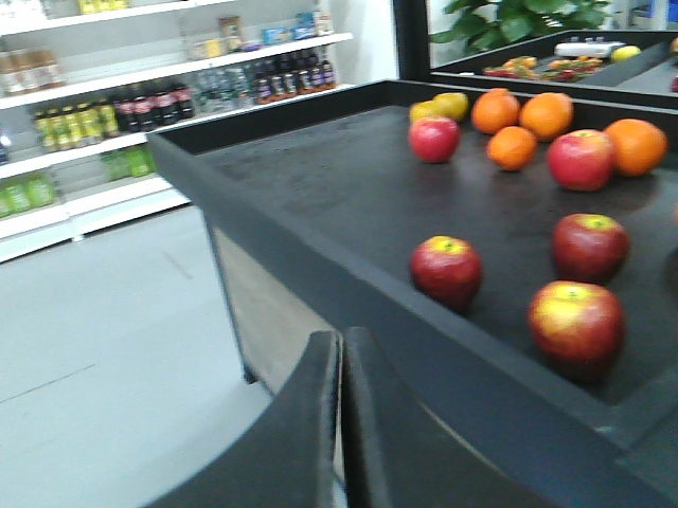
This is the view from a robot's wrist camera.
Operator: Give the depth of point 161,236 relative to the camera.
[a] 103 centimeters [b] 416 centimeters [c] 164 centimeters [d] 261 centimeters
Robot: [d] 261 centimeters
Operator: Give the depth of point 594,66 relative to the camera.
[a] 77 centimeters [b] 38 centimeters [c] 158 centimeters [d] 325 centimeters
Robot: [c] 158 centimeters
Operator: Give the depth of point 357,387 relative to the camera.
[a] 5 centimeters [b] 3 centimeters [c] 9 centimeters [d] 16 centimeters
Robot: [c] 9 centimeters
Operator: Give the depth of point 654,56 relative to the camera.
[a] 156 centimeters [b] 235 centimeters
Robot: [a] 156 centimeters
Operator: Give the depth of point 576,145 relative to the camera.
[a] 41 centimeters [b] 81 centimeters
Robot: [b] 81 centimeters
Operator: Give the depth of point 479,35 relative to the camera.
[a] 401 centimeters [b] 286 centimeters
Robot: [b] 286 centimeters
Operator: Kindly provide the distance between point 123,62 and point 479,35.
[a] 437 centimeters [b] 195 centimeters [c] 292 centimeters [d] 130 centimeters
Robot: [b] 195 centimeters
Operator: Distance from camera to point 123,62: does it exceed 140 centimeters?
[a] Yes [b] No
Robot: [a] Yes
